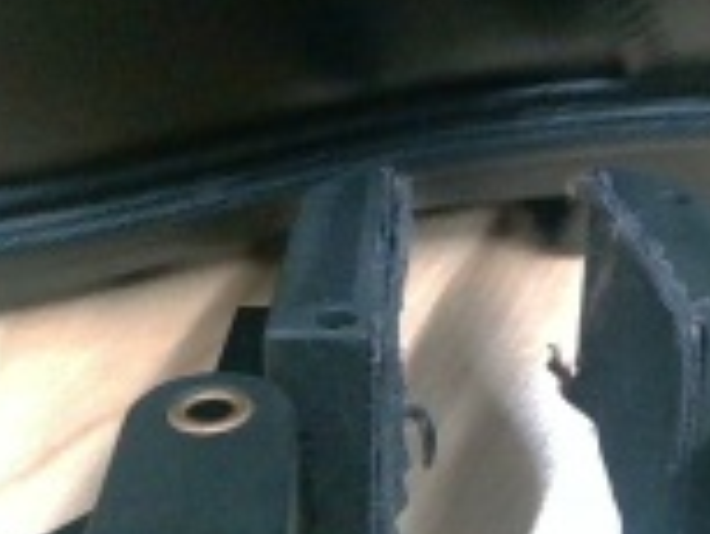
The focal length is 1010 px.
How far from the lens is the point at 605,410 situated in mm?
91

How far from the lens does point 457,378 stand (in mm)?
124

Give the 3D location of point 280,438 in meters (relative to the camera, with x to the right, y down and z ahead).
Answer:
(-0.005, 0.012, 0.069)

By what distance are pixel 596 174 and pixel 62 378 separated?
60 mm

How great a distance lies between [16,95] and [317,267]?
4.3cm

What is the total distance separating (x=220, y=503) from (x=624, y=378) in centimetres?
4.0

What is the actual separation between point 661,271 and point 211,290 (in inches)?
1.98

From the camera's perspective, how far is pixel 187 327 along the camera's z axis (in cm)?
10.8

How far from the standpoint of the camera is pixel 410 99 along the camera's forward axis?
9.6cm

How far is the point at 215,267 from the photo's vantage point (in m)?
0.11

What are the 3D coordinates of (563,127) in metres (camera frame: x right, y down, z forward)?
(0.021, -0.014, 0.099)

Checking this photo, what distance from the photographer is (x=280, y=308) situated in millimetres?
77

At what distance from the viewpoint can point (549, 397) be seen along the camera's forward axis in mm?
125

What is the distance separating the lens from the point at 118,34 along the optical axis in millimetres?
101

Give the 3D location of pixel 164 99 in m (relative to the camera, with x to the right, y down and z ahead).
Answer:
(-0.020, -0.018, 0.108)

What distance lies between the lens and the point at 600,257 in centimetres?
9.4

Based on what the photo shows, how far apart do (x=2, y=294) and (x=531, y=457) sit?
0.216ft

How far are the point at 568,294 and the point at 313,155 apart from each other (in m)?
0.04
